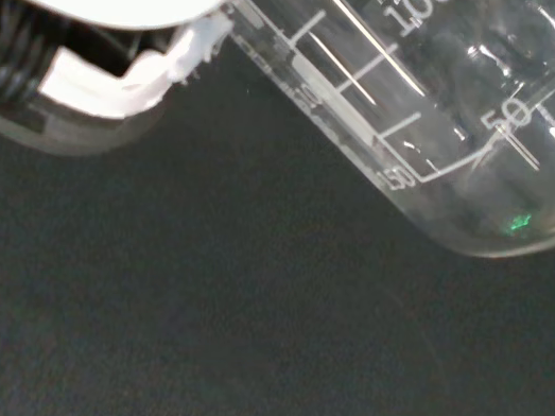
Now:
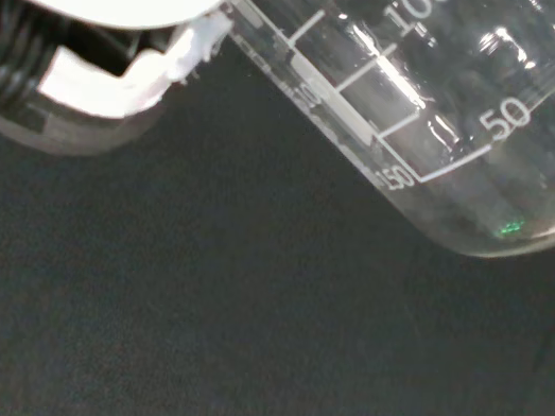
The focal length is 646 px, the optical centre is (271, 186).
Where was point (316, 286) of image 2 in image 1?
[326, 317]
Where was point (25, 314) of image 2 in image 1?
[6, 347]
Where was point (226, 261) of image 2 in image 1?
[225, 290]
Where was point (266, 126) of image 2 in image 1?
[267, 144]
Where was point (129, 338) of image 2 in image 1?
[119, 373]
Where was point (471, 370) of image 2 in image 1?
[505, 413]
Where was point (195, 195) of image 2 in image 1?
[191, 219]
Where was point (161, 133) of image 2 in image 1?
[154, 152]
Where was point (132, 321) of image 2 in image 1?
[121, 355]
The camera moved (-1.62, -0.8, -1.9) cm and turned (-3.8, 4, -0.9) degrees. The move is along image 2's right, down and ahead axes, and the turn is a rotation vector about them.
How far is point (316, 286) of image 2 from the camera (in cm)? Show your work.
In image 1: (326, 317)
Lens distortion: small
With the camera's turn undone = (326, 317) rotated by (3.8, -4, 0.9) degrees = (279, 273)
Parallax in x = 279 - 316 = -37 px
Pixels from centre = 279 - 271 = 8 px
Depth = (focal length * move right - pixels from centre * move ahead) / parallax = (646 * (-1.62) - 8 * (-1.9)) / (-37) = (-1046.52 - (-15.2)) / (-37) = -1031.32 / (-37) = 27.9 cm
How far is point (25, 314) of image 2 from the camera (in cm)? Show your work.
In image 1: (6, 347)
Lens distortion: small
With the camera's turn undone = (6, 347) rotated by (3.8, -4, 0.9) degrees = (-46, 302)
Parallax in x = -46 - 25 = -71 px
Pixels from centre = -46 - 271 = -317 px
Depth = (focal length * move right - pixels from centre * move ahead) / parallax = (646 * (-1.62) - (-317) * (-1.9)) / (-71) = (-1046.52 - 602.3) / (-71) = -1648.82 / (-71) = 23.2 cm
